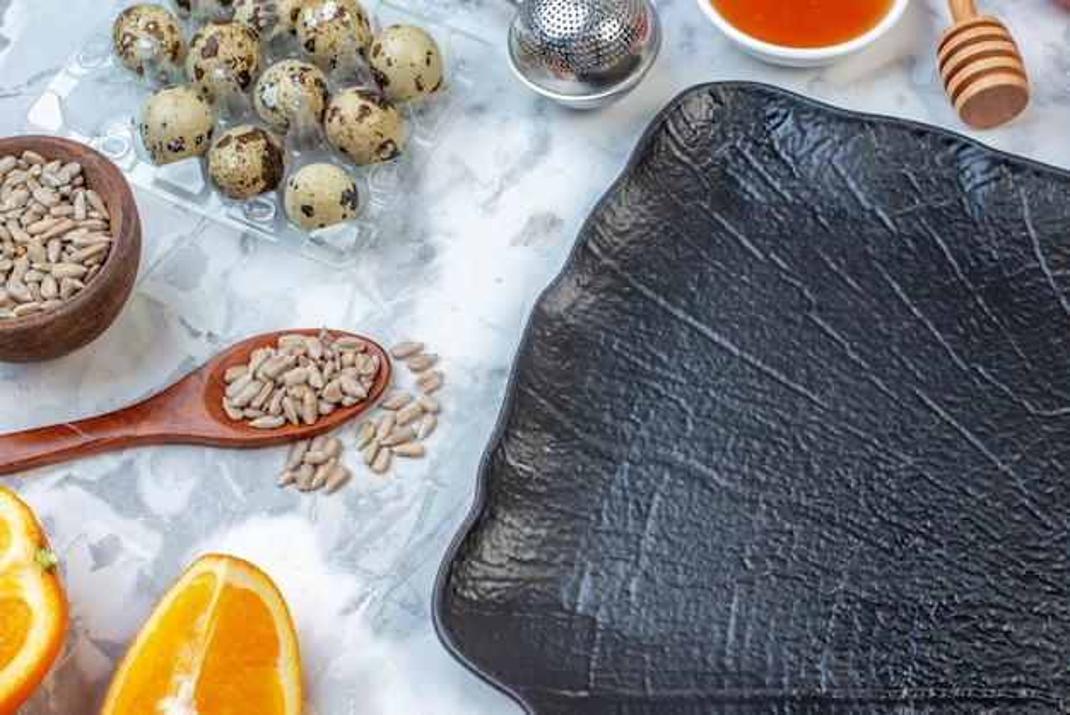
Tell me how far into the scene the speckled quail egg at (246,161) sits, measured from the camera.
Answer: The camera is 0.780 m from the speckled quail egg at (246,161).
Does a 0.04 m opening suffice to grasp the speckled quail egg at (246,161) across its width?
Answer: yes
